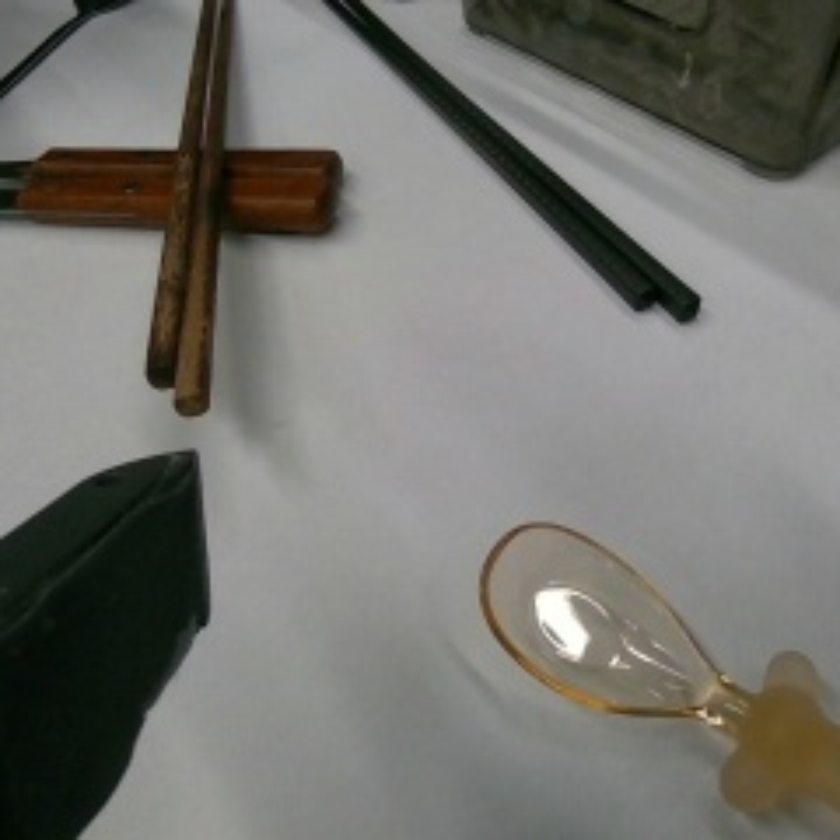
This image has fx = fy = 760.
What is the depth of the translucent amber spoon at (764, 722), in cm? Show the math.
Actual span ~ 2.7 cm
Edge pixels: (721, 789), (805, 660)
Apparent span = sqrt((805 - 721)**2 + (789 - 660)**2) = 154 px
Depth = focal length * actual span / apparent span = 760 * 2.7 / 154 = 13.3 cm
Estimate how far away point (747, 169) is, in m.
0.222
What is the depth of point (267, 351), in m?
0.193
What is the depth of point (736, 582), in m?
0.145
